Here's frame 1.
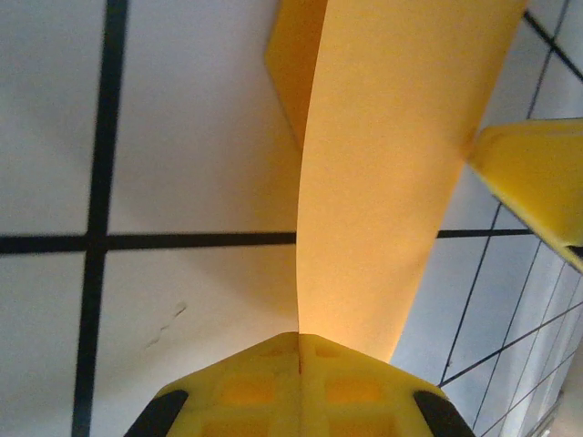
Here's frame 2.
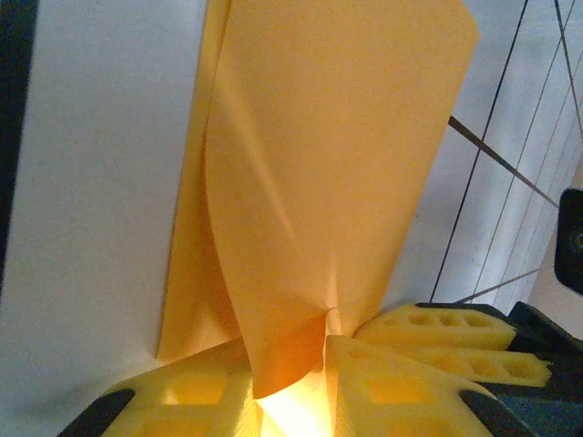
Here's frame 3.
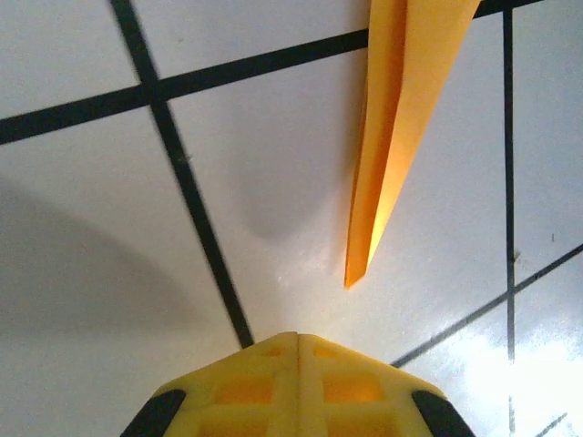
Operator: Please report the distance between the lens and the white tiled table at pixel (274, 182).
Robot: The z-distance from the camera to the white tiled table at pixel (274, 182) is 85 mm.
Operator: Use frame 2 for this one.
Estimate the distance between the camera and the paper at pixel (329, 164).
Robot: The paper at pixel (329, 164) has a depth from the camera of 101 mm.
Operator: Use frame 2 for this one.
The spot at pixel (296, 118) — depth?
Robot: Relative to the camera, the spot at pixel (296, 118) sits at a depth of 87 mm.
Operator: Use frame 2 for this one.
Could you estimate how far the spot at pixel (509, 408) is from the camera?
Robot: The scene depth at the spot at pixel (509, 408) is 104 mm.
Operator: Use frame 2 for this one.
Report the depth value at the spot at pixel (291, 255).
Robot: The picture puts the spot at pixel (291, 255) at a depth of 100 mm.
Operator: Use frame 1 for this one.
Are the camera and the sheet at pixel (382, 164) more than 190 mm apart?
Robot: no
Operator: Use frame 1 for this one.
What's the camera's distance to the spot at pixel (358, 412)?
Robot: The spot at pixel (358, 412) is at a depth of 58 mm.
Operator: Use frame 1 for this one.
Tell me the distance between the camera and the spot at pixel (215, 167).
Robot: The spot at pixel (215, 167) has a depth from the camera of 85 mm.
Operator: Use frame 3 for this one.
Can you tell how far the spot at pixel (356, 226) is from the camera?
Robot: The scene depth at the spot at pixel (356, 226) is 95 mm.
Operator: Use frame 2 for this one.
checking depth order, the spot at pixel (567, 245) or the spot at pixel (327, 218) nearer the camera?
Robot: Of the spot at pixel (567, 245) and the spot at pixel (327, 218), nearest the camera position is the spot at pixel (327, 218).
